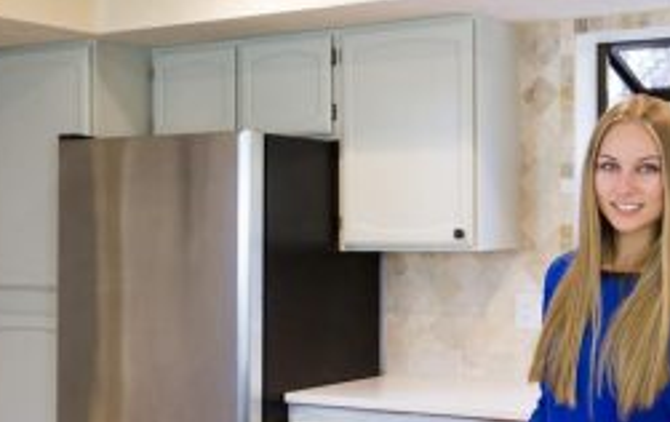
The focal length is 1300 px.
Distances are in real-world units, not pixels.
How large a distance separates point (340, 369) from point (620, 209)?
7.13 feet

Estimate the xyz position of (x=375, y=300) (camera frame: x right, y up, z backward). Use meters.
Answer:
(0.13, -0.30, -4.44)

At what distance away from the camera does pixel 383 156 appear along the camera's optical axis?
4.07m

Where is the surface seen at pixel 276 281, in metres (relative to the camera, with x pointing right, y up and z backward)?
(-0.18, -0.21, -3.94)

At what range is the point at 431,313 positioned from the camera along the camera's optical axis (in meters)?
4.38

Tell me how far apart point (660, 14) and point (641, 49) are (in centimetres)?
23

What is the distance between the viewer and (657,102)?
2177 millimetres

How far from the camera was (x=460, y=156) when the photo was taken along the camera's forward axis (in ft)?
13.0

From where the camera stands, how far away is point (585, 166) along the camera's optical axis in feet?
7.27

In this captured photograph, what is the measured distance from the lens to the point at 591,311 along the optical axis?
2.18 metres

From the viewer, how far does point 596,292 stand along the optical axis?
7.15 ft

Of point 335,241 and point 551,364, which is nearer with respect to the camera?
point 551,364

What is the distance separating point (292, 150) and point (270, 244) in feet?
0.99

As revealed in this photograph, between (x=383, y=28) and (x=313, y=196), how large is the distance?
56 centimetres

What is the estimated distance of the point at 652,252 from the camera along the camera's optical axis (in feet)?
7.16

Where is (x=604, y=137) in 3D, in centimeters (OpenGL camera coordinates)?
(44, 12, -218)

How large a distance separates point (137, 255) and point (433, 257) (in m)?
1.00

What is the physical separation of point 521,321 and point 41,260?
163cm

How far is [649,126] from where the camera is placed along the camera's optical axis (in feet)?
7.00

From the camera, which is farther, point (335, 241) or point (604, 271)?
point (335, 241)

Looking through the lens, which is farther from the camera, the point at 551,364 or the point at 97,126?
the point at 97,126
